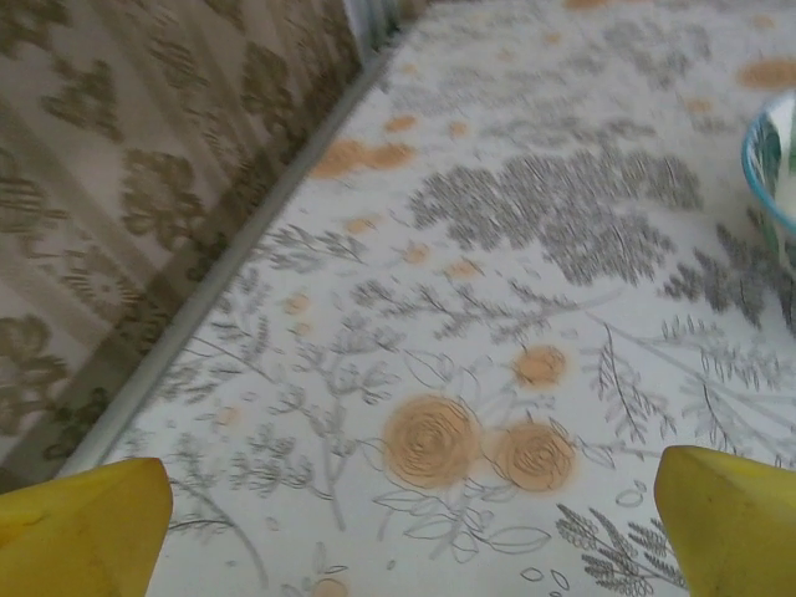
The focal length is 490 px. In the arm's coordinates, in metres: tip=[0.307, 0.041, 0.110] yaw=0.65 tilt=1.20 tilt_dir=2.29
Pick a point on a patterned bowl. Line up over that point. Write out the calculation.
Patterned bowl: pixel (769, 142)
Where the gripper would land: (463, 585)
Offset right in the picture ≈ 0.141 m
Offset up in the picture ≈ 0.135 m
Picture right, in the arm's axes = (cos(yaw), sin(yaw)) = (cos(0.65), sin(0.65)) = (0.796, 0.605)
Picture up, in the arm's axes = (-sin(yaw), cos(yaw)) = (-0.605, 0.796)
Move = offset right * picture right + offset up * picture up = 0.141 * (0.796, 0.605) + 0.135 * (-0.605, 0.796) = (0.031, 0.193) m
Target = tip + move = (0.307, 0.041) + (0.031, 0.193) = (0.338, 0.234) m
Distance to move = sqrt(0.031^2 + 0.193^2) = 0.195 m
Already lined up (within 0.02 m)? 0.195 >= 0.02, so no
